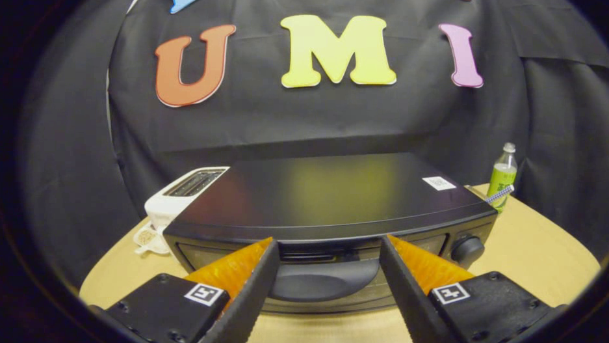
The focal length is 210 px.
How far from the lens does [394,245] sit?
122mm

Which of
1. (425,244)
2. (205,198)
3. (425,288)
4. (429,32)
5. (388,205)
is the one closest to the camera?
(425,288)

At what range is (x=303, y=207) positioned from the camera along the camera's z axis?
18.8 cm

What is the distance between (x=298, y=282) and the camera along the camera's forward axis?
12.1cm

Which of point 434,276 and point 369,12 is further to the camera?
point 369,12

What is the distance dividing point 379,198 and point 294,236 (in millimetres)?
91

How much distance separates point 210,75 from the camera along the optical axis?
1.764ft

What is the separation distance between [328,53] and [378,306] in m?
0.677

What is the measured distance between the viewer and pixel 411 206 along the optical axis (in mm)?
168

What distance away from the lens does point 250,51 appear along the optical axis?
529 millimetres

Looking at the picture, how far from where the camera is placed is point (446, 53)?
1.615 feet

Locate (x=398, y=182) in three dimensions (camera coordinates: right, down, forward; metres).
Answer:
(0.102, 0.015, 0.218)

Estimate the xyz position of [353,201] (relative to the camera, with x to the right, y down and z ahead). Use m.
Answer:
(0.044, 0.032, 0.190)

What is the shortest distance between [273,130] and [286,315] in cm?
48.9

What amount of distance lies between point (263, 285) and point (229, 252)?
2.31 inches

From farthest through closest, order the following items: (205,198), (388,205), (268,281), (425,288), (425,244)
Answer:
1. (205,198)
2. (388,205)
3. (425,244)
4. (268,281)
5. (425,288)

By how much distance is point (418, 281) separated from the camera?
0.077 meters

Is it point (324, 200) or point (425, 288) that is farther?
point (324, 200)

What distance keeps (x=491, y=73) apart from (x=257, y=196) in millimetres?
950

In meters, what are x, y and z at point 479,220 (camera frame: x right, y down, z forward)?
(0.149, 0.052, 0.133)

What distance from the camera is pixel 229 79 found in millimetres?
542

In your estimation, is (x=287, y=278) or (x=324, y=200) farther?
(x=324, y=200)

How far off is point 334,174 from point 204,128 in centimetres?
47.7
